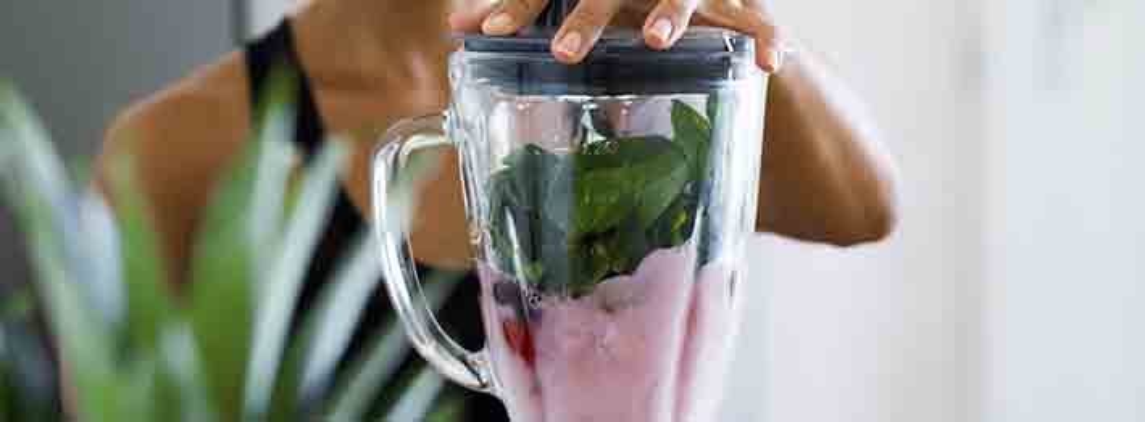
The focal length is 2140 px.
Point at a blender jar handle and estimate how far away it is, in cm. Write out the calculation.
Location: (402, 256)
Opposite edges: (389, 131), (450, 379)
Span in pixels = √((450 - 389)² + (379 - 131)²) = 255 px
Real span ≈ 12.1 cm
Depth = focal length × real span / span in pixels = 2140 × 12.1 / 255 = 101.5 cm
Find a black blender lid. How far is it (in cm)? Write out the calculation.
Location: (620, 44)
Opposite edges: (465, 44), (752, 44)
Span in pixels = 752 - 465 = 287 px
Real span ≈ 12.9 cm
Depth = focal length × real span / span in pixels = 2140 × 12.9 / 287 = 96.2 cm
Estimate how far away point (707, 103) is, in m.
0.964
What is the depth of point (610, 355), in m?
0.970
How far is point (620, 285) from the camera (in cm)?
95.5
